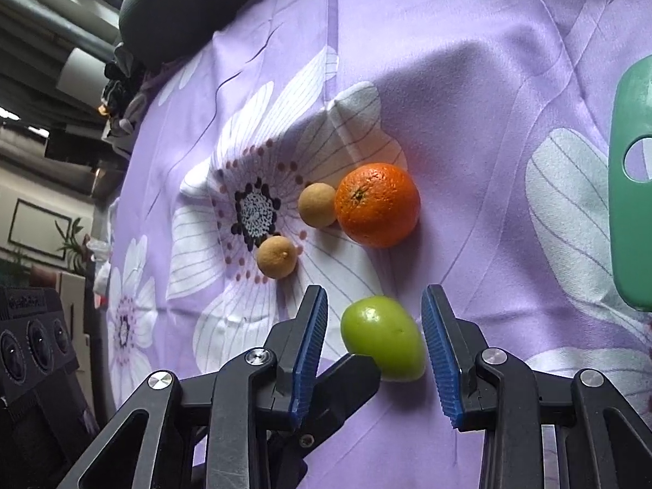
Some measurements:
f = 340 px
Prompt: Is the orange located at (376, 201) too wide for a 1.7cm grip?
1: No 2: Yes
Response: 2

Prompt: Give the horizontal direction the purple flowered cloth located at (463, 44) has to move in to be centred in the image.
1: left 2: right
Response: 1

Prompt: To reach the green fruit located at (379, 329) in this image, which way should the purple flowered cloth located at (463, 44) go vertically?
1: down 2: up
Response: 1

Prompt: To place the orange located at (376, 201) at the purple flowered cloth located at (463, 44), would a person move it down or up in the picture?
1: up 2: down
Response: 1

